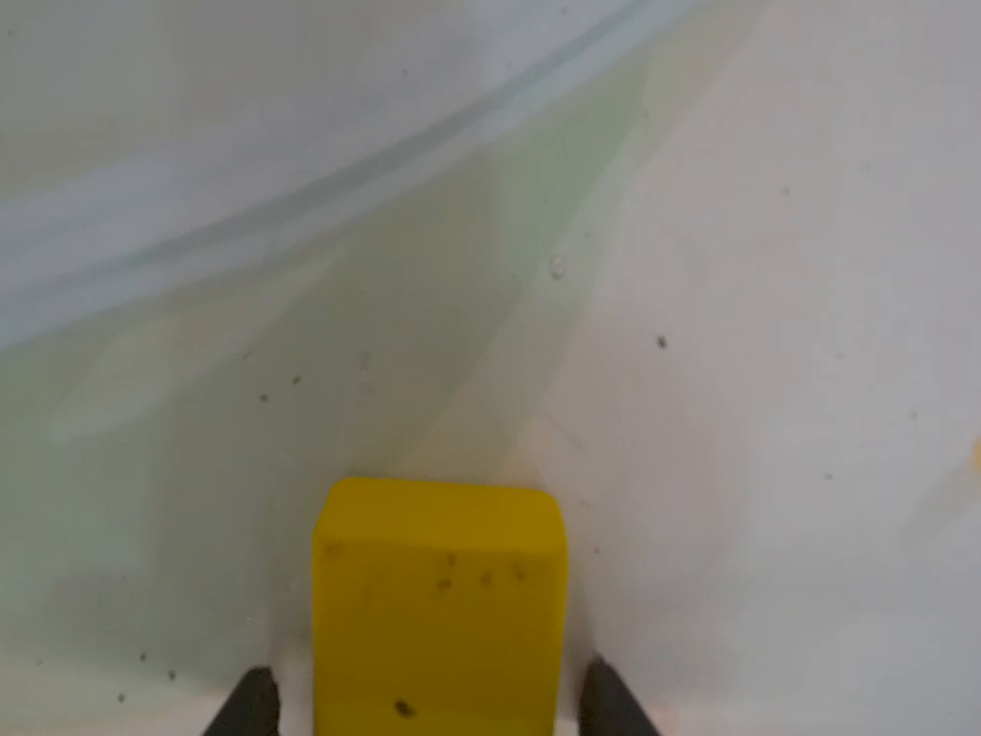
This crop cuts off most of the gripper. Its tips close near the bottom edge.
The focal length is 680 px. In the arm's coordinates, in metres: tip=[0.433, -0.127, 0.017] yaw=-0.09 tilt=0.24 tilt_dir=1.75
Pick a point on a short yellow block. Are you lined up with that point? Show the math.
Short yellow block: at (439, 628)
Where the gripper would land: (436, 707)
Error right in the picture: about 0.002 m
Error up in the picture: about 0.021 m
Picture right, in the arm's axes = (cos(yaw), sin(yaw)) = (cos(-0.09), sin(-0.09)) = (0.996, -0.090)
Picture up, in the arm's axes = (-sin(yaw), cos(yaw)) = (0.090, 0.996)
Move = error right * picture right + error up * picture up = 0.002 * (0.996, -0.090) + 0.021 * (0.090, 0.996) = (0.004, 0.021) m
Target = tip + move = (0.433, -0.127) + (0.004, 0.021) = (0.437, -0.106) m
Length of the move = sqrt(0.004^2 + 0.021^2) = 0.021 m
Lined up (within 0.02 m)? 0.021 >= 0.02, so no
